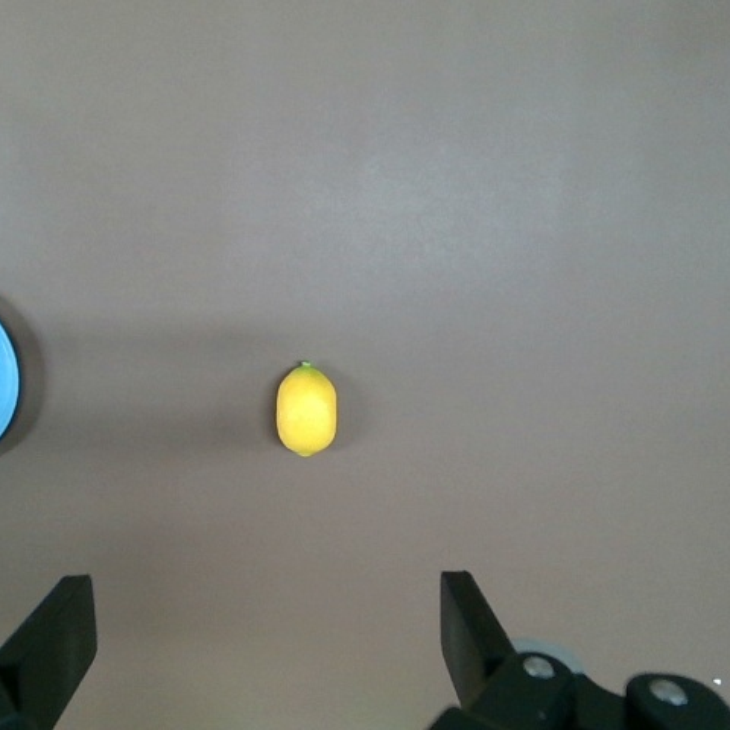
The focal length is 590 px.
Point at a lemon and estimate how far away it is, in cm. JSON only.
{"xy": [306, 394], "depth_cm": 56.3}
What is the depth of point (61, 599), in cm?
13.3
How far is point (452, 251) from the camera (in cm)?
58.7
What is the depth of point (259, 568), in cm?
64.6
